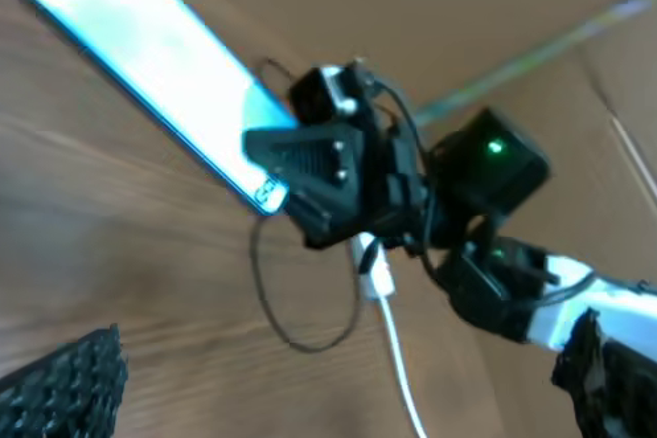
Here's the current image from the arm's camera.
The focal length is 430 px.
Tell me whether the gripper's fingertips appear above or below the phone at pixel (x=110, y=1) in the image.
Below.
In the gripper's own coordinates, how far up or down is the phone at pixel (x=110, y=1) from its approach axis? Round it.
7 cm up.
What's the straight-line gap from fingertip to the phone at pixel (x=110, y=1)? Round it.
20 cm.
